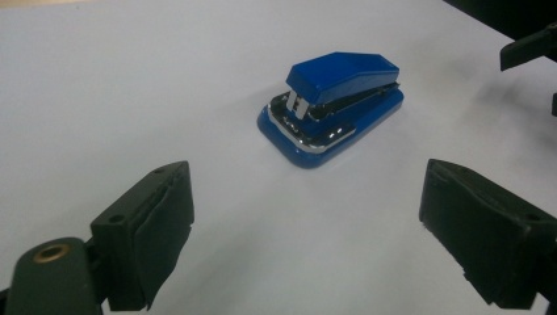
**Question:** 37 cm: is the surface at <239, 78> farther than that from the camera?
**Answer:** No

**Question:** depth of the surface at <469, 70> relative to the surface at <258, 121>, how much more
**Answer:** 13.7 cm

**Question:** Is the surface at <46, 192> or the surface at <397, 142> the nearer one?
**Answer:** The surface at <46, 192>

**Question:** What depth would a depth sensor at the camera report for the surface at <200, 67>?
**Answer:** 22.5 cm

**Question:** How far from the camera would you say the surface at <125, 22> is?
**Answer:** 23.6 cm

